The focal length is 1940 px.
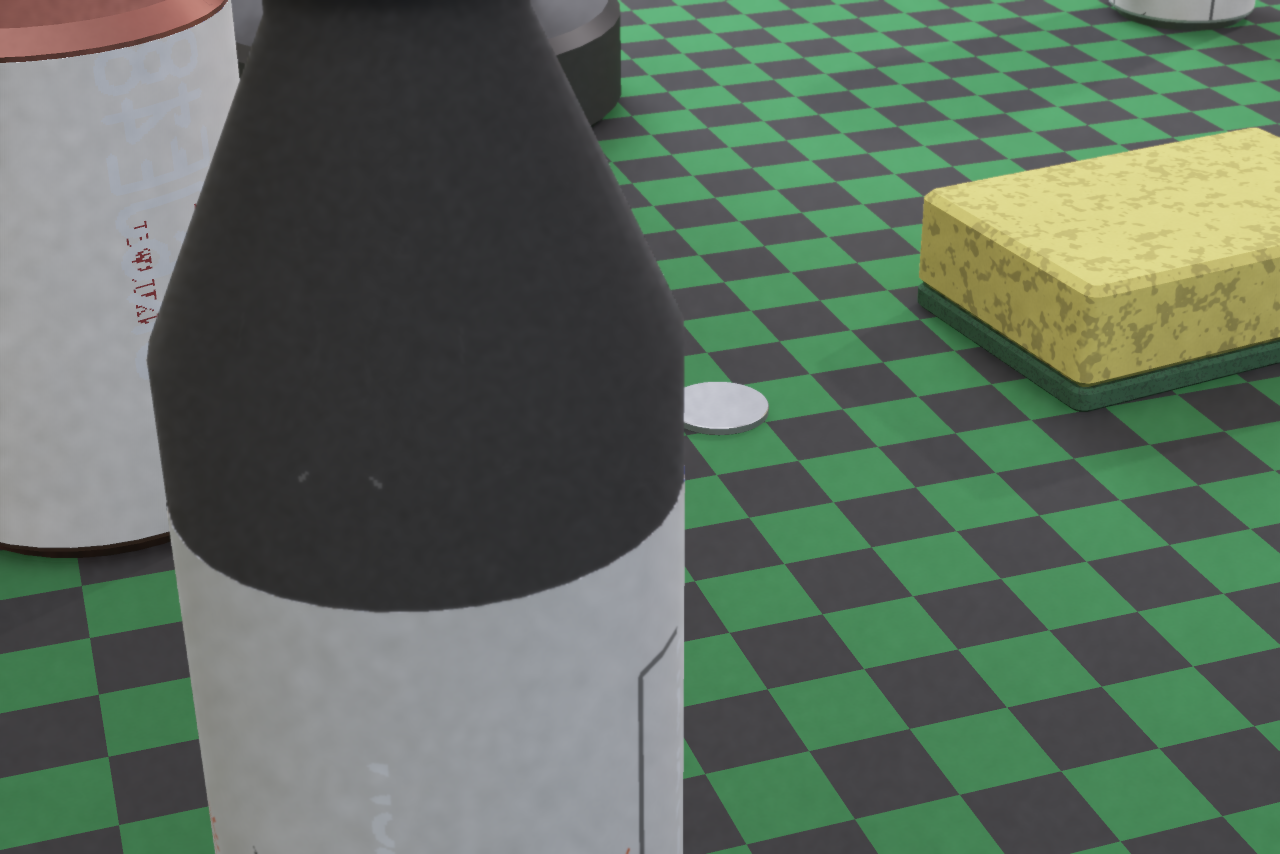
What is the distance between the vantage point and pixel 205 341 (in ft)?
0.62

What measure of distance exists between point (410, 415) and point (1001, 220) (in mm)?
311

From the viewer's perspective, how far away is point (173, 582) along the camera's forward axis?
386 millimetres

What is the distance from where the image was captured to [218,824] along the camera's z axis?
0.22 m

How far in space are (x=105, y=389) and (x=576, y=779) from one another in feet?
0.66

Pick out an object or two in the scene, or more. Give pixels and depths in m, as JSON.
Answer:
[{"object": "sponge", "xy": [1116, 267], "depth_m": 0.443}]

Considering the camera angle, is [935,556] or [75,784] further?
[935,556]

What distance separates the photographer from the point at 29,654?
364 mm

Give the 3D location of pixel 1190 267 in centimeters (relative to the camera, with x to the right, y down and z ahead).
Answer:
(12.6, -3.6, 44.3)

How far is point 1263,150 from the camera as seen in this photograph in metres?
0.51

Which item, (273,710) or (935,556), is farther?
(935,556)

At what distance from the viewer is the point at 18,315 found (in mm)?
364

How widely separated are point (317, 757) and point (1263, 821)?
184 mm

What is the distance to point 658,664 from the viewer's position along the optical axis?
21.1 cm

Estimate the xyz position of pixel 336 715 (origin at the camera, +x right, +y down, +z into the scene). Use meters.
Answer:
(-0.031, 0.029, 0.196)

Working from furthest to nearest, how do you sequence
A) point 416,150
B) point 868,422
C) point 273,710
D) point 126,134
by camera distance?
point 868,422 > point 126,134 > point 273,710 > point 416,150

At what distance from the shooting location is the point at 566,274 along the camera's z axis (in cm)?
18.6

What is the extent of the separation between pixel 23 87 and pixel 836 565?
0.18m
